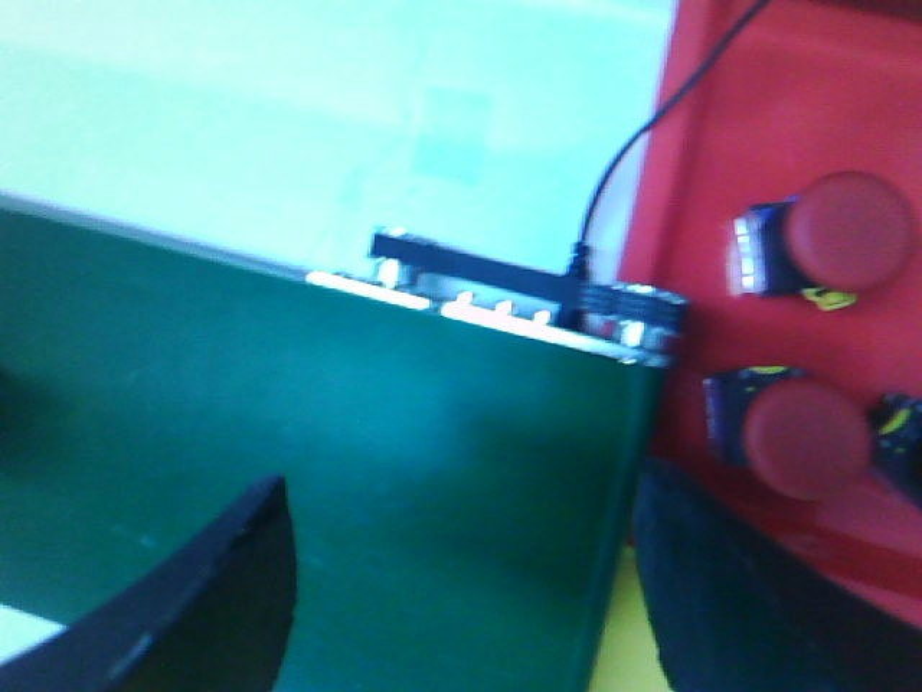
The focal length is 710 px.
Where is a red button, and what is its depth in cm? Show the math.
Position in the image: (804, 431)
Endpoints: (760, 393), (849, 483)
Span in the image = √((849 - 760)² + (483 - 393)²) = 127 px
Physical span ≈ 3.9 cm
Distance = focal length · physical span / span in the image = 710 · 3.9 / 127 = 21.8 cm
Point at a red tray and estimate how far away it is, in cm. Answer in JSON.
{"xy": [814, 94], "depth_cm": 29.5}
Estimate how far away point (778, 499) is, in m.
0.298
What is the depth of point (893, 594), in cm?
27.0
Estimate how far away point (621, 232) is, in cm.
30.2
